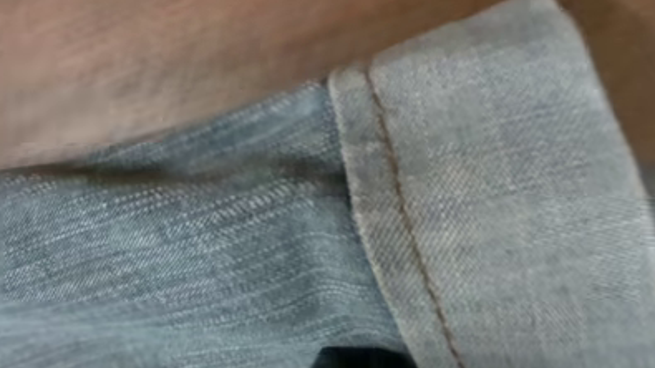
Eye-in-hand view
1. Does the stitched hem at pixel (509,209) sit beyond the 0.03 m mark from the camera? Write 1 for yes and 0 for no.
1
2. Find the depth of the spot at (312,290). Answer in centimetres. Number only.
9.0
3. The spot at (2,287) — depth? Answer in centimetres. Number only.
11.4
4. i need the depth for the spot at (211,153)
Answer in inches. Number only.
3.9
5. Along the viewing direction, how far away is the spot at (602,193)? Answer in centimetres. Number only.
7.4
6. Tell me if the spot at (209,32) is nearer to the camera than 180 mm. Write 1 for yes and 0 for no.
1
